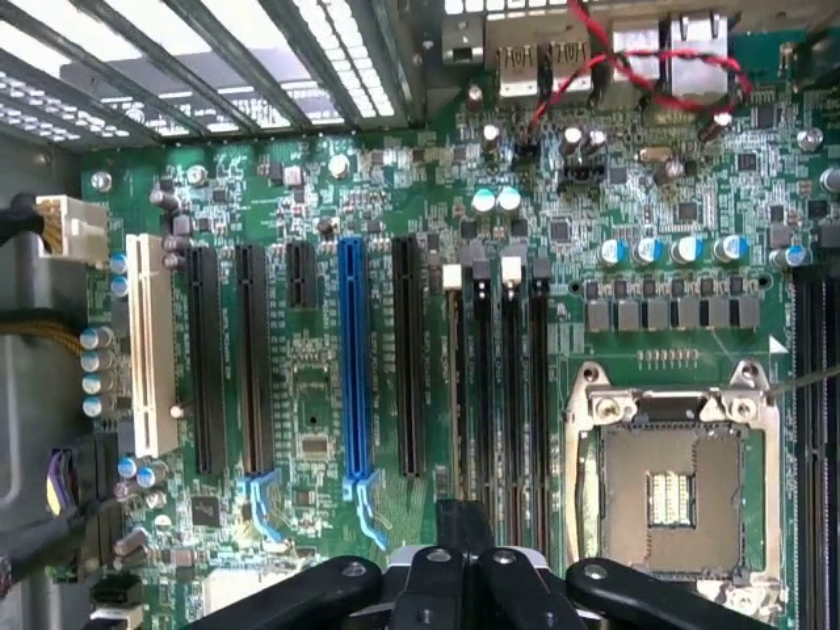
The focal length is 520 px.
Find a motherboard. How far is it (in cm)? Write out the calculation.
Pixel: (372, 327)
Edges: (113, 332), (795, 330)
Span in pixels = sqrt((795 - 113)^2 + (332 - 330)^2) = 682 px
Real span: about 26.4 cm
Depth = focal length * real span / span in pixels = 520 * 26.4 / 682 = 20.1 cm
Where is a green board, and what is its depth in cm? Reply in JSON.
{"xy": [400, 189], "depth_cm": 20.0}
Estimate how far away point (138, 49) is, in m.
0.13
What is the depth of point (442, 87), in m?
0.20
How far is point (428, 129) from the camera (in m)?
0.20
